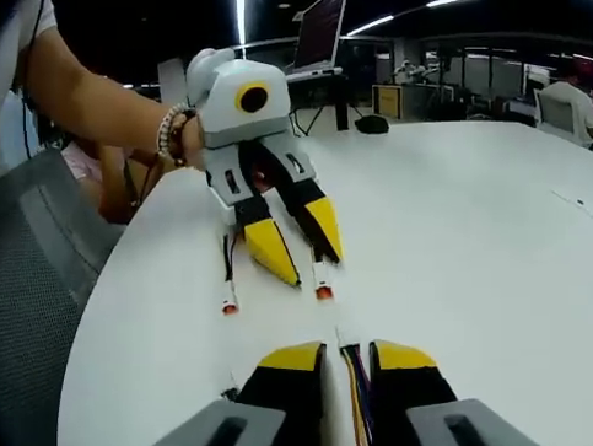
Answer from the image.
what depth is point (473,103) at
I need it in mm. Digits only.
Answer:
3583
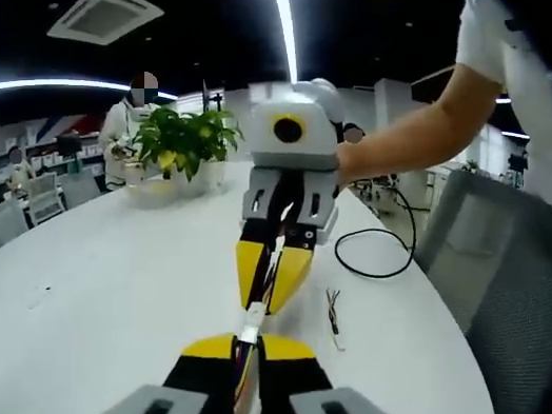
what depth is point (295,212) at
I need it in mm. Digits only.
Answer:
200
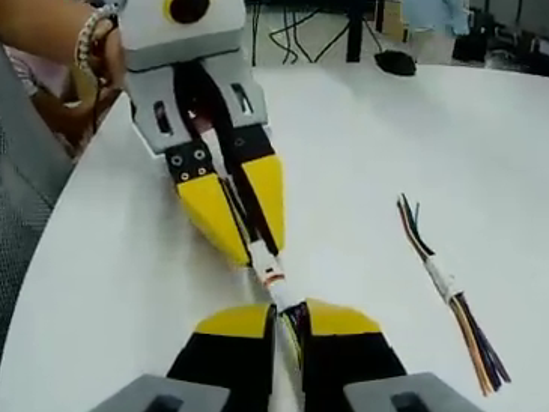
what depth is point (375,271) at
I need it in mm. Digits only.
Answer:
191
